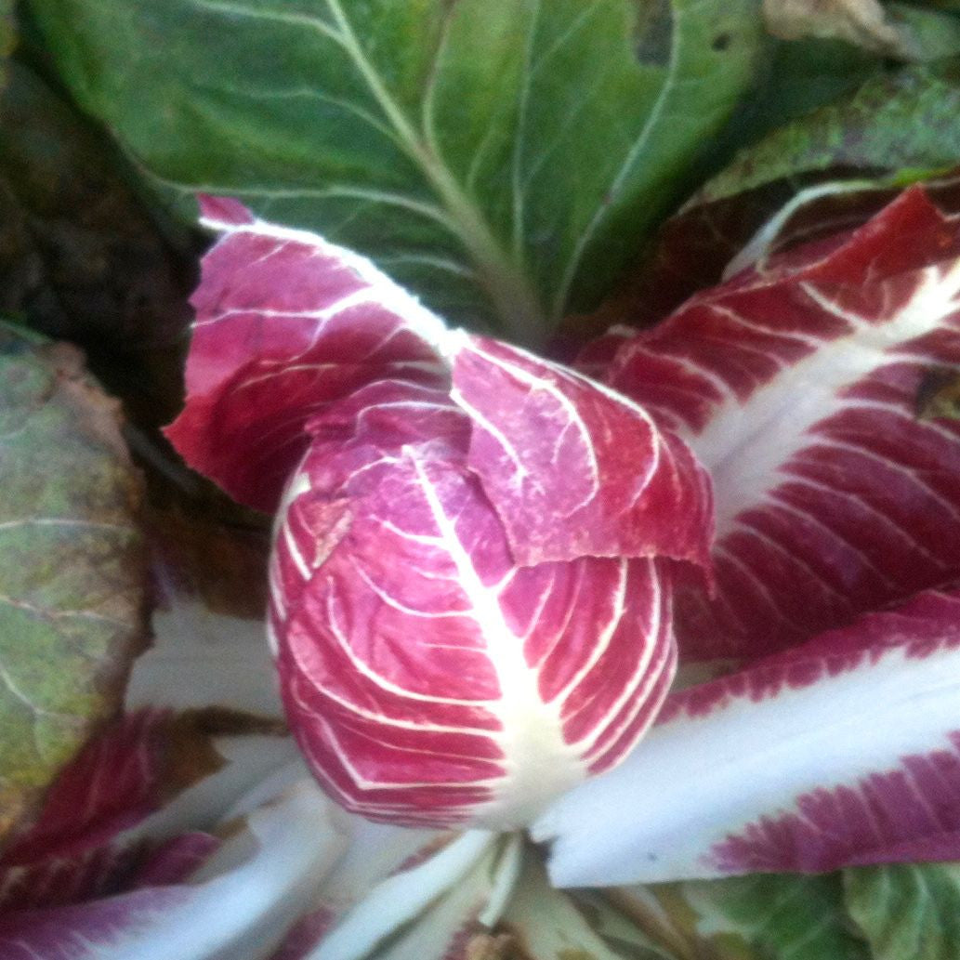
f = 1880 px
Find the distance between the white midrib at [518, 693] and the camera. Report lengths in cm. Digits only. 41.8
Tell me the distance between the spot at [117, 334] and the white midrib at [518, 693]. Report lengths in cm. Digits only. 18.2
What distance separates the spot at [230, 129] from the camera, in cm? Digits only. 47.9
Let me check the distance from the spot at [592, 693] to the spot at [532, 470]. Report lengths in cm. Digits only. 6.5
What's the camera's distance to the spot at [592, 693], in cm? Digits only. 43.0
